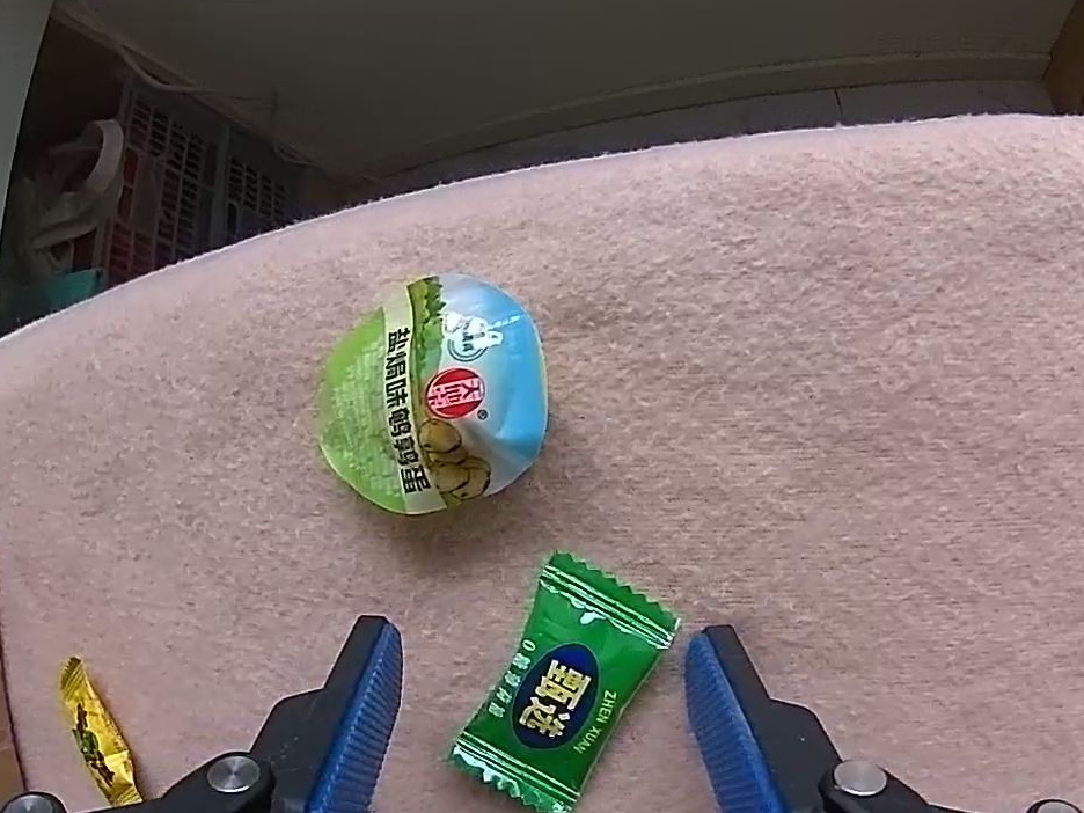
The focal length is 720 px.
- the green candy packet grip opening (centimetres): 2.1
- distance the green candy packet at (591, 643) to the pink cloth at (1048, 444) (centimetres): 8.8
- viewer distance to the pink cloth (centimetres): 10.0
